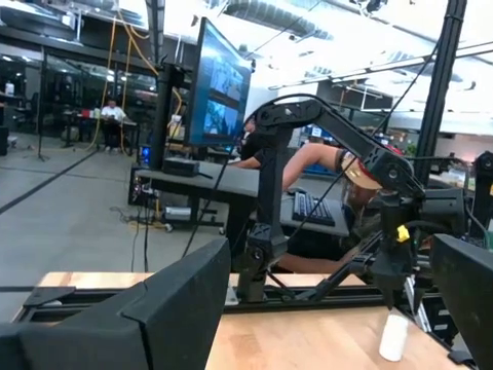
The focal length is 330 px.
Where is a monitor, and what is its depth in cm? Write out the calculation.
Position in the image: (214, 122)
Edge pixels: (210, 144), (227, 40)
Size in pixels = sqrt((227 - 210)^2 + (144 - 40)^2) = 105 px
Actual size: about 40.8 cm
Depth = focal length * actual size / size in pixels = 330 * 40.8 / 105 = 128.2 cm
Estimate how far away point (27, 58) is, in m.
5.41
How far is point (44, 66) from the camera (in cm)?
546.6
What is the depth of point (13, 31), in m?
5.28
